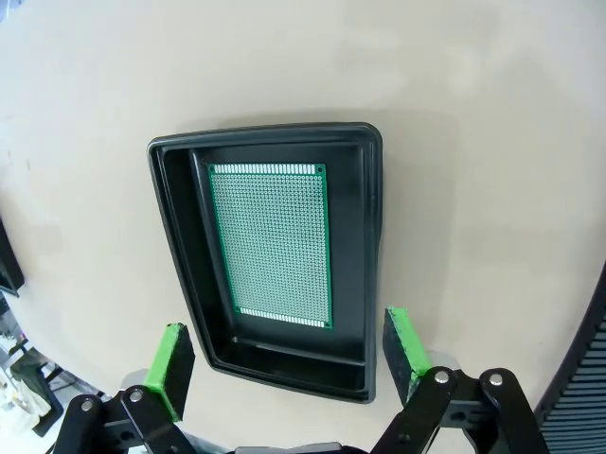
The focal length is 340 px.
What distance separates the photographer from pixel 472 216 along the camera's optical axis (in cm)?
17.6

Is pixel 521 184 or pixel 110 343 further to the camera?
pixel 110 343

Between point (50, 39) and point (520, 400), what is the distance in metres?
0.401

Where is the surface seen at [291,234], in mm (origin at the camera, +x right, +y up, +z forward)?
(-8, 1, 218)

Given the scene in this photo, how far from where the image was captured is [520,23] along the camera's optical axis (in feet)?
0.403

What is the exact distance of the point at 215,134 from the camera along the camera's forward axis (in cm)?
17.2

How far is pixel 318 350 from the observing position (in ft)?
0.839

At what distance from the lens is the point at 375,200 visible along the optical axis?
16.1 centimetres

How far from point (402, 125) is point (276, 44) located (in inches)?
3.24

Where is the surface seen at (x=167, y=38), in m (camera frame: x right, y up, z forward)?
(-0.090, 0.130, 0.186)

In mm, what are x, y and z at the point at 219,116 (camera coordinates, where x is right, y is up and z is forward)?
(-53, 74, 200)

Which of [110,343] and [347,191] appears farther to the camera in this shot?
[110,343]

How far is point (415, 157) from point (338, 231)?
0.064 m

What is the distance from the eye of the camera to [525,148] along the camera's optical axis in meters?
0.150

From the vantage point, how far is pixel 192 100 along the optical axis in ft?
0.660

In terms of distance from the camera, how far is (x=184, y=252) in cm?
22.1

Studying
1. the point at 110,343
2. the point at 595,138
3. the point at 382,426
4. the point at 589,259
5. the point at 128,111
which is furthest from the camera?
the point at 110,343

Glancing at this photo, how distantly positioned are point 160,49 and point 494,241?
242 mm

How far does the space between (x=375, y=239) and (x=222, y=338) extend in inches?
6.44

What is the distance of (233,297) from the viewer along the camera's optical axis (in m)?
0.259

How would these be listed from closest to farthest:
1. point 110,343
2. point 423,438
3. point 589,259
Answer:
point 423,438, point 589,259, point 110,343

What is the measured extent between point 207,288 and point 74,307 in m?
0.284

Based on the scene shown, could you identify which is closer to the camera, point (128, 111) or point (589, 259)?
point (589, 259)
